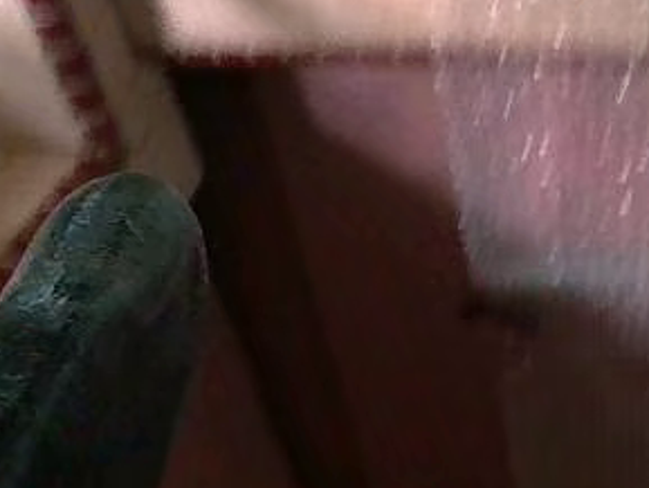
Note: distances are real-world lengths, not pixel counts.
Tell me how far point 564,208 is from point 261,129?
0.585 feet

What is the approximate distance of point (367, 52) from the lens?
430 millimetres

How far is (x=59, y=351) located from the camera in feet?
0.232

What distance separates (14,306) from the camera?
0.077 meters

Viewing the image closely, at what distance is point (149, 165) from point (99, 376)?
45.2 cm

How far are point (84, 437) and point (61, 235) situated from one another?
2.5 cm

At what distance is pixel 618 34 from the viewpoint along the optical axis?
0.360 metres

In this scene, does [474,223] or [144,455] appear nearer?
[144,455]

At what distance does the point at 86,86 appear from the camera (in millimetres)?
460

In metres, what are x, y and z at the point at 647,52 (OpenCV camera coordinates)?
(0.136, -0.080, 0.364)

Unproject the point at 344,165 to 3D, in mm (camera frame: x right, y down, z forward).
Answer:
(13, -45, 514)

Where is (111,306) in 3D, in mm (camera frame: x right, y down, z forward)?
(-17, 5, 78)

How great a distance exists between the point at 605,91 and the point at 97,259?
34.6 cm

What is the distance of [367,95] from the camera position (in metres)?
0.472

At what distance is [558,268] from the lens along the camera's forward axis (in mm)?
486

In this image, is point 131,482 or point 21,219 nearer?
point 131,482

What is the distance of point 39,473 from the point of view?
2.55 inches

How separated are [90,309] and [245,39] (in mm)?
387

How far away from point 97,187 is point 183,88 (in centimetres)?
43.4

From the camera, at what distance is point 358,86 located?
0.470 metres
